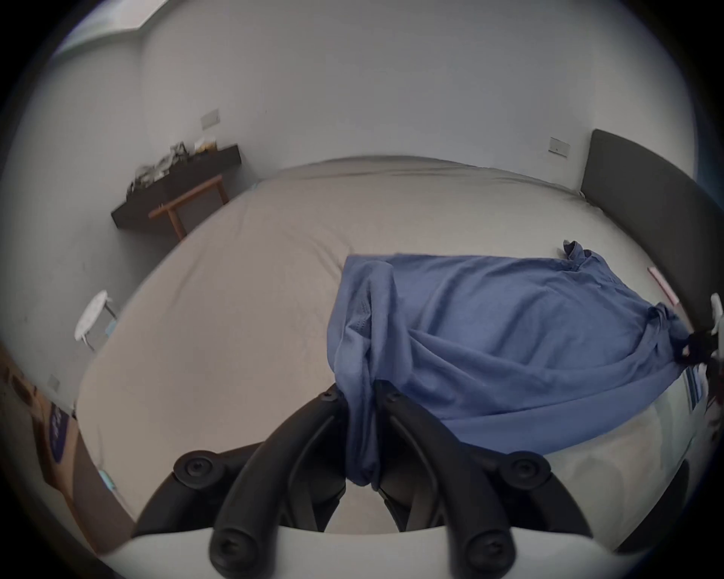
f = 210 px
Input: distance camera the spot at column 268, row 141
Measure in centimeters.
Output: 101.3 centimeters
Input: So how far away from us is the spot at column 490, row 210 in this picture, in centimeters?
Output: 52.4 centimeters
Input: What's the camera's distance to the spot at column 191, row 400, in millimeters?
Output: 205 millimeters
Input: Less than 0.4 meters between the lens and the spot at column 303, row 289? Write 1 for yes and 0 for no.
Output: 1
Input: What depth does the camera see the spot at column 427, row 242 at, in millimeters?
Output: 415 millimeters
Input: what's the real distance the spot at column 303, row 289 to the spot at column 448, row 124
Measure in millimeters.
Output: 1150 millimeters
